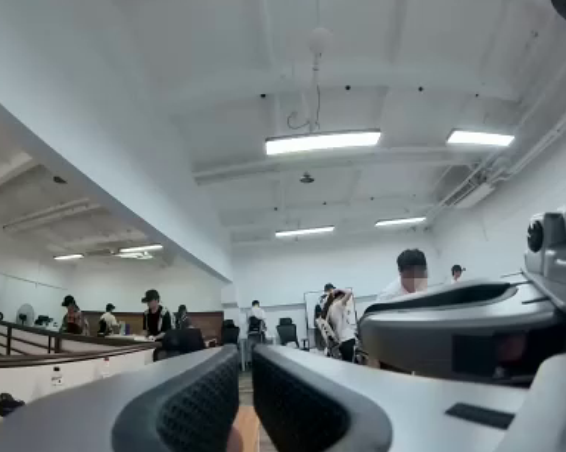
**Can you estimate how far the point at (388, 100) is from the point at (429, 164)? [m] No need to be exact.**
About 1.6 meters, straight-line.

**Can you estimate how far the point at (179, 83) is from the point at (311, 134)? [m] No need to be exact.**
About 1.5 meters, straight-line.

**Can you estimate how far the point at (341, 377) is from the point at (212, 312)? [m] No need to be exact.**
About 5.4 meters, straight-line.

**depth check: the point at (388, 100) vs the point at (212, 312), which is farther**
The point at (212, 312) is further away.

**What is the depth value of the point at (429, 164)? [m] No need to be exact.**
Maybe 3.7 meters.

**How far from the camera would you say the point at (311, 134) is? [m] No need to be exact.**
Its depth is about 2.1 meters.

